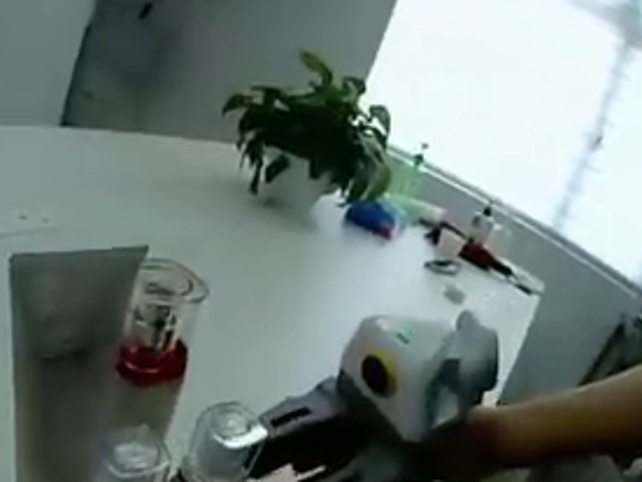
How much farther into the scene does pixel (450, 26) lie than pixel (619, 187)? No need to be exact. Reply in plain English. 0.34m farther.
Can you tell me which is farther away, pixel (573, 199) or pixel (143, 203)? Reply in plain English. I'd go with pixel (573, 199).
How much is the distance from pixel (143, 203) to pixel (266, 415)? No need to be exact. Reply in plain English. That's roughly 0.62m.
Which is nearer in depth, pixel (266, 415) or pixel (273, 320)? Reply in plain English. Closer: pixel (266, 415)
